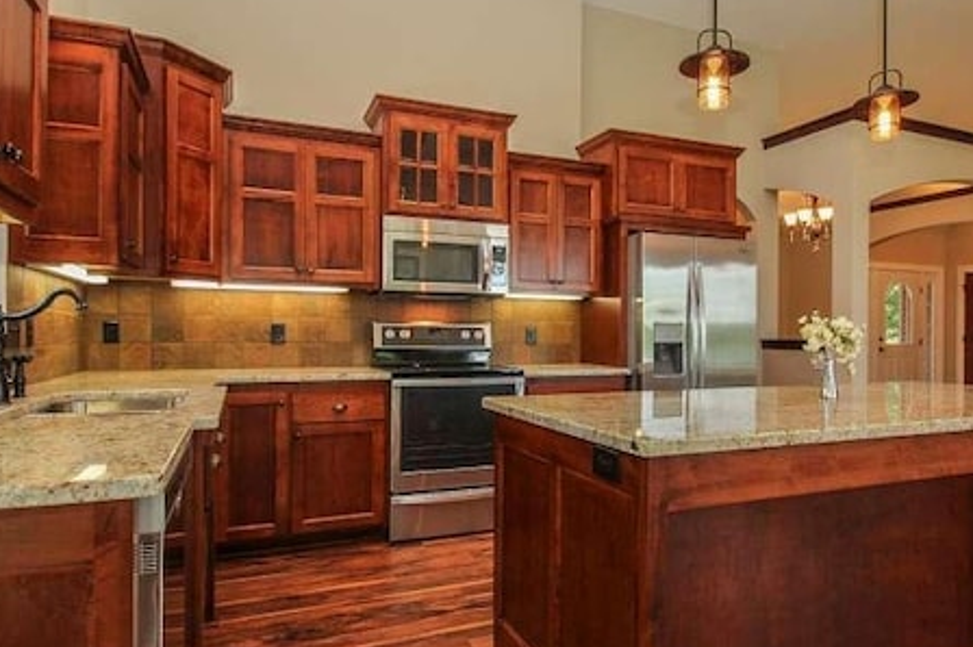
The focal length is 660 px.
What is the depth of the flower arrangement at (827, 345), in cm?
242.2
